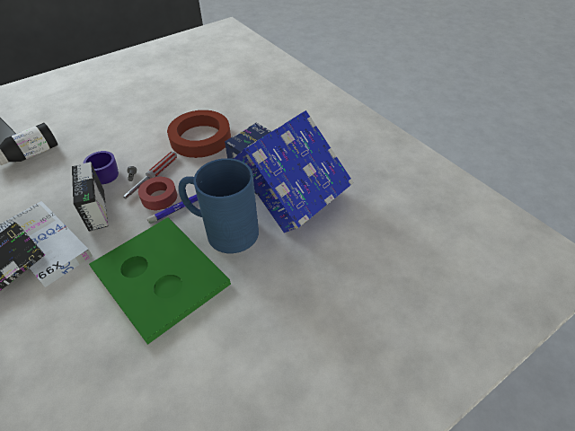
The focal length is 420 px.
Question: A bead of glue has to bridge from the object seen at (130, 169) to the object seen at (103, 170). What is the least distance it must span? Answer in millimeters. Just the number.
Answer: 15

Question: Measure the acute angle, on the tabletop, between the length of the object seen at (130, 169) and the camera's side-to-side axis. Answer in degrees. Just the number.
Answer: 82

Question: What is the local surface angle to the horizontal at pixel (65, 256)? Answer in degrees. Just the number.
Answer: 0

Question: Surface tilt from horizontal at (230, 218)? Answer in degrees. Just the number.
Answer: 90

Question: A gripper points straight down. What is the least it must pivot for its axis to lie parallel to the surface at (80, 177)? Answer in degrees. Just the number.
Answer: 90

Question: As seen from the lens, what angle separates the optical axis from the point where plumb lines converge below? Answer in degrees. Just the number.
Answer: 43

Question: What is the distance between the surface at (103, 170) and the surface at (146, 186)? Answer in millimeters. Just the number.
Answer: 77

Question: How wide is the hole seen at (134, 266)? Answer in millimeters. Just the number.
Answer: 36

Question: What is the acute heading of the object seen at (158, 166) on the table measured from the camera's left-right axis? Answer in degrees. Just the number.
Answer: 60

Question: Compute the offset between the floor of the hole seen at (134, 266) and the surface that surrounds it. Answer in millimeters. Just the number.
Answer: 8

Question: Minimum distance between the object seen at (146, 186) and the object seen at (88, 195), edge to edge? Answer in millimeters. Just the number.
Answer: 53

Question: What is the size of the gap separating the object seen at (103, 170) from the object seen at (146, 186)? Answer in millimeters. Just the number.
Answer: 62

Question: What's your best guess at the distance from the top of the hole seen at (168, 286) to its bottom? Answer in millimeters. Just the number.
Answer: 4

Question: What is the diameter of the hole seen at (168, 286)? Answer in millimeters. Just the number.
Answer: 36

